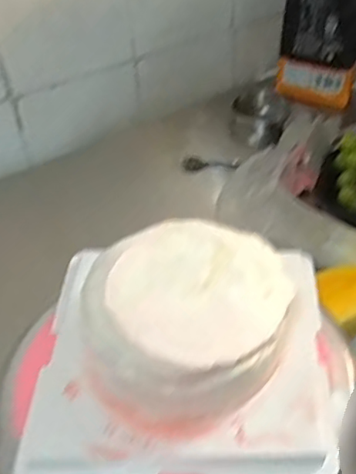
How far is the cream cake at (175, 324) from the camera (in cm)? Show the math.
Edges: (80, 321), (293, 321)
Real size ≈ 16.4 cm
Apparent size = 293 - 80 = 213 px
Focal length ≈ 580 px
Depth = focal length · real size / apparent size = 580 · 16.4 / 213 = 44.7 cm
